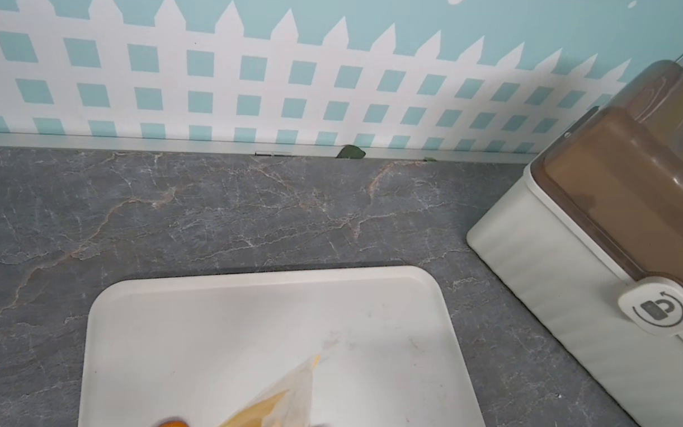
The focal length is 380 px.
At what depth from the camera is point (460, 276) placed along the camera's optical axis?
1.646ft

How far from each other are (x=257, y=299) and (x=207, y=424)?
12.4 cm

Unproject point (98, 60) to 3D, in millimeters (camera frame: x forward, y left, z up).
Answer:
(383, 260, 153)

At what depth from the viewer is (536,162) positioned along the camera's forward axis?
434mm

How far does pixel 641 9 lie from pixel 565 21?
0.096m

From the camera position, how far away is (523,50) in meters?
0.543

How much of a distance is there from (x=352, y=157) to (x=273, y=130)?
4.78 inches

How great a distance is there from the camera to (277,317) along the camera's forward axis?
1.259ft

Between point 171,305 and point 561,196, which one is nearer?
point 171,305

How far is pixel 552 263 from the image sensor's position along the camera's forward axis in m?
0.449

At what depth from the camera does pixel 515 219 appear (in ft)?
1.508

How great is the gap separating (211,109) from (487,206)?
40.9cm

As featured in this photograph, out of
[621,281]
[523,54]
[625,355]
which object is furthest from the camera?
[523,54]

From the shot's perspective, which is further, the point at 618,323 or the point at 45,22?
the point at 618,323

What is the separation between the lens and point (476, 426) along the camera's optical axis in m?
0.395

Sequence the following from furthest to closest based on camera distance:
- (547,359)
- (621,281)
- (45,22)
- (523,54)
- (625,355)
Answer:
(523,54) → (547,359) → (625,355) → (621,281) → (45,22)

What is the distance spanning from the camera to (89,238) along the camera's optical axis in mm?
359

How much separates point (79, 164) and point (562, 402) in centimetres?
61.0

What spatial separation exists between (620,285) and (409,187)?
25.4 cm

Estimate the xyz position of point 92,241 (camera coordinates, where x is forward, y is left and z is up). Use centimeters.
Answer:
(35.9, 26.1, -2.7)

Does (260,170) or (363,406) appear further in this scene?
(260,170)

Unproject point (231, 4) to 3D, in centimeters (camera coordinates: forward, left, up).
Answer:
(38.6, 11.3, 19.5)

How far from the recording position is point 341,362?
0.383m
